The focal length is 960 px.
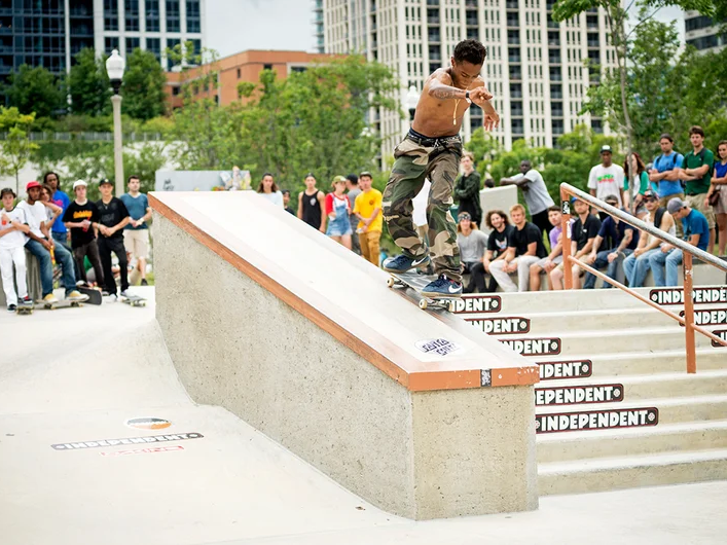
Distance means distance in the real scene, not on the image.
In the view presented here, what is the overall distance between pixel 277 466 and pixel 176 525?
1126 millimetres

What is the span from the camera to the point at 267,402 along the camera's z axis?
683 centimetres

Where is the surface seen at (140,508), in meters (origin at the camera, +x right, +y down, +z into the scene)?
(-1.28, 1.35, 5.51)

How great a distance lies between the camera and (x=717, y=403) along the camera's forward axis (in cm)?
766

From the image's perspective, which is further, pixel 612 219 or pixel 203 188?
pixel 203 188

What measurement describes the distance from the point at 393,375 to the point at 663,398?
320 cm

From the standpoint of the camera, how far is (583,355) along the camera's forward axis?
8.32 meters

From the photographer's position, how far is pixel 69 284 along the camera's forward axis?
12127mm

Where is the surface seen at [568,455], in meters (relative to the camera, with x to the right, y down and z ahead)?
(1.46, 1.31, 6.89)

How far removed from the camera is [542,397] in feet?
24.5

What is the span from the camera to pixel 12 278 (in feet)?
38.4

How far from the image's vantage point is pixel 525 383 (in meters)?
5.83

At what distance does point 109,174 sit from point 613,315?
70738 mm

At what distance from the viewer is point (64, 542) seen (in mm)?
4996

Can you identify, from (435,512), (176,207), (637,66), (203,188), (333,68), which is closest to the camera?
(435,512)

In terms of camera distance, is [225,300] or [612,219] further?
[612,219]

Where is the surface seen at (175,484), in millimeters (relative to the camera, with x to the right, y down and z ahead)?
(-1149, 1297, 5886)

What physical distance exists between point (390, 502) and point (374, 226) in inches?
351

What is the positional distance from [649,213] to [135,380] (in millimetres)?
6675

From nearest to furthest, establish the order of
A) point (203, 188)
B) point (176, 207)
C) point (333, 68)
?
point (176, 207) < point (203, 188) < point (333, 68)

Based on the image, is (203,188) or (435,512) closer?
(435,512)

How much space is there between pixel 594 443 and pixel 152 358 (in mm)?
3782

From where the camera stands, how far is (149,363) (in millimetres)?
8263
